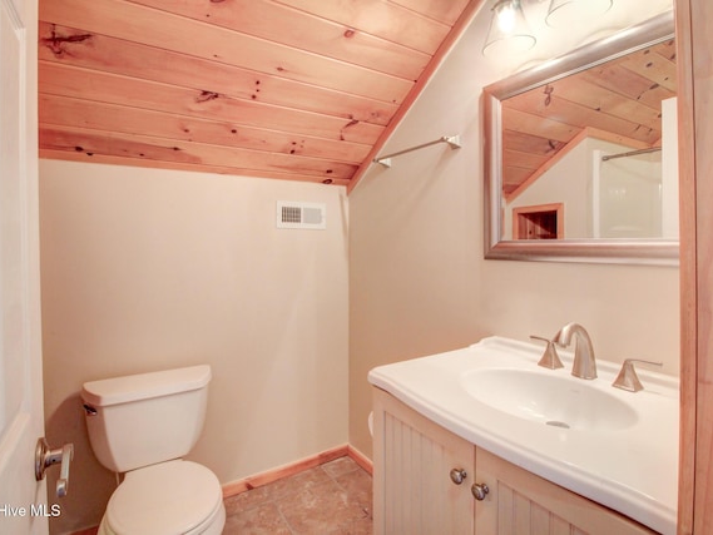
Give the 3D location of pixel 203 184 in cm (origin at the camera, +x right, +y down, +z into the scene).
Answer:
(-76, -41, 185)

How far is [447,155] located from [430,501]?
129cm

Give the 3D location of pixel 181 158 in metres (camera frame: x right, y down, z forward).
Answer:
(-0.83, -0.51, 1.75)

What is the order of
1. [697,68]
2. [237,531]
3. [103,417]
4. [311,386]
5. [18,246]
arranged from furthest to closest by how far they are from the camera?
[311,386], [237,531], [103,417], [18,246], [697,68]

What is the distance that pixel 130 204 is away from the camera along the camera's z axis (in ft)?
5.56

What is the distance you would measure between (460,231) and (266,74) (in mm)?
1029

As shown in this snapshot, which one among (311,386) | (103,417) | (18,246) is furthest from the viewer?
(311,386)

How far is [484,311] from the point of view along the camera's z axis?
1.52 metres

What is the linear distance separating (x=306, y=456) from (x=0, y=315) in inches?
80.5

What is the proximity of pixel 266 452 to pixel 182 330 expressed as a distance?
0.85 meters

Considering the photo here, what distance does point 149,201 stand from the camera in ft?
5.68

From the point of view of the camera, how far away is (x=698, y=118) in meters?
0.42

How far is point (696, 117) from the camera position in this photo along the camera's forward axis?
42cm

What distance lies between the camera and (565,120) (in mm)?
1272

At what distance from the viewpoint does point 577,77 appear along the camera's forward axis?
1.22 metres

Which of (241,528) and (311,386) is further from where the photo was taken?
(311,386)

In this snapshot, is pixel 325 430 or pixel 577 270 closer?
pixel 577 270

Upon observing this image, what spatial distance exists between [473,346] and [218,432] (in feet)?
4.56

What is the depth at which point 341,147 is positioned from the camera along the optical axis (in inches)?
78.7

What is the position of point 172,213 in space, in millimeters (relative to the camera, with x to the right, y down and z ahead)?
(-884, -258, 1784)

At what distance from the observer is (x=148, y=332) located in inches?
68.8

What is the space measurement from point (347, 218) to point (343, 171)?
29 centimetres
